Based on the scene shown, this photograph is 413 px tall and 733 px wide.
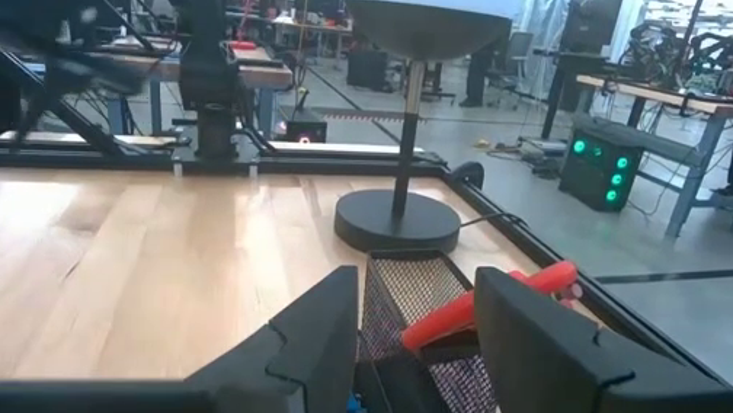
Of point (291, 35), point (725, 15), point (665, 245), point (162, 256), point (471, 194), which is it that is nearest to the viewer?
point (162, 256)

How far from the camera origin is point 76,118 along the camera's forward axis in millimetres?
658

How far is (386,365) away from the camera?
30.2 centimetres

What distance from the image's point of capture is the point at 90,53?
0.380 metres

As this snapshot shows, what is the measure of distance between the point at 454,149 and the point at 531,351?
3.489m

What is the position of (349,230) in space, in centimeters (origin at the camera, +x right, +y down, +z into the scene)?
(-1.9, 2.7, 52.8)

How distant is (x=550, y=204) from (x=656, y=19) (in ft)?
4.785

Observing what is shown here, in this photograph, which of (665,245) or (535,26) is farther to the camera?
(535,26)

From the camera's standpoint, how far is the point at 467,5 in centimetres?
43.5

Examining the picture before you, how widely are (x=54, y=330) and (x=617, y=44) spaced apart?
12.970 feet

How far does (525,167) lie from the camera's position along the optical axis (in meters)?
3.789

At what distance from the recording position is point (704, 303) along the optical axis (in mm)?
2070

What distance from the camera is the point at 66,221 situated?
51.7 cm

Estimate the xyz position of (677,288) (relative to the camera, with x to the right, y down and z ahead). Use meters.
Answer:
(1.424, 0.377, 2.159)

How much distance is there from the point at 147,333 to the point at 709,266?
282.2 centimetres

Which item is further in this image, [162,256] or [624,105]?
[624,105]

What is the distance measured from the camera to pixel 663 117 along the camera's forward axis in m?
3.225

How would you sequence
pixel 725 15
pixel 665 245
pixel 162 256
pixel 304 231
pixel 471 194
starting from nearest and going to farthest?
pixel 162 256, pixel 304 231, pixel 471 194, pixel 665 245, pixel 725 15

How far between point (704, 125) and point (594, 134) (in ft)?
1.907

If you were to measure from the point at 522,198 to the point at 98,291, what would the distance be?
2.983 m

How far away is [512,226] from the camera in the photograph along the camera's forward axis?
593mm

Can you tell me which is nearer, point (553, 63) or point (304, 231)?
point (304, 231)

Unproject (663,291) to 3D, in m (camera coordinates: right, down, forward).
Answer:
(1.346, 0.385, 2.131)
